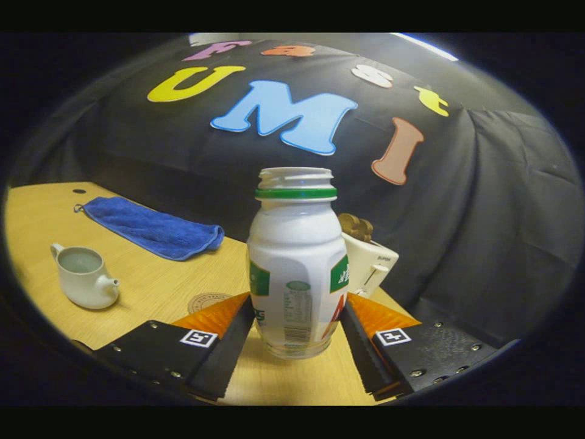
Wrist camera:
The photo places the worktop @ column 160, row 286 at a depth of 8.6 in.
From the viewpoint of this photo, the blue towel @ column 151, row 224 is 13.3 in away.
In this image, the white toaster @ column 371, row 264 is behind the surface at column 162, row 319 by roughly 7.5 in.
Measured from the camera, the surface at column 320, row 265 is 3.5 in away.
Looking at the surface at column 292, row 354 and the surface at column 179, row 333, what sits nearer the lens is the surface at column 179, row 333.
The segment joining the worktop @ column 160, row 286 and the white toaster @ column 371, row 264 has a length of 15.8 in.
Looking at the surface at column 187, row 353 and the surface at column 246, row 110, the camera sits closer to the surface at column 187, row 353.
